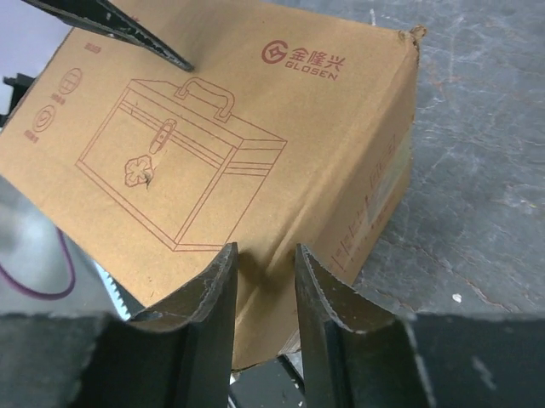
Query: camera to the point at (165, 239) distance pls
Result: About 17.1 centimeters
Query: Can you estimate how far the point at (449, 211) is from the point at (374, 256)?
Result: About 8.0 centimeters
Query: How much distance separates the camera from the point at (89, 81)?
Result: About 22.5 centimeters
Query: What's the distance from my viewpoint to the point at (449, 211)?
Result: About 30.4 centimeters
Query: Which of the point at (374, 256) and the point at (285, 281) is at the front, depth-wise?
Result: The point at (285, 281)
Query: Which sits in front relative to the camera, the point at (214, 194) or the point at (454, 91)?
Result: The point at (214, 194)
